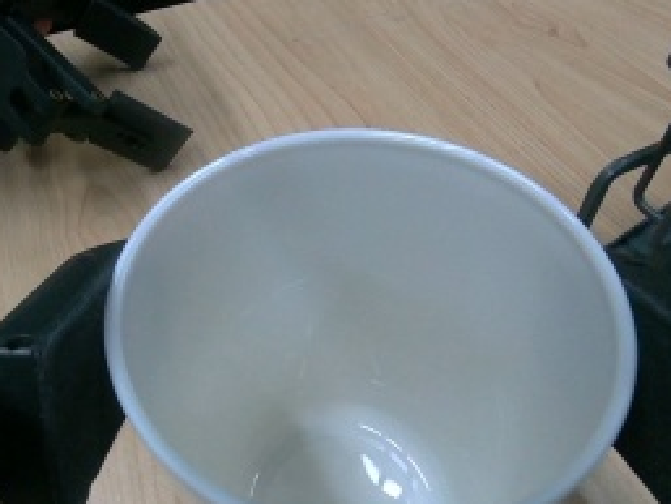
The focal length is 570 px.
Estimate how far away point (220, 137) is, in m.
0.276
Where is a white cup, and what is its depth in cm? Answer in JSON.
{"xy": [372, 327], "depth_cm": 12.7}
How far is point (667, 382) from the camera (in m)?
0.072
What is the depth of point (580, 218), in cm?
17.1
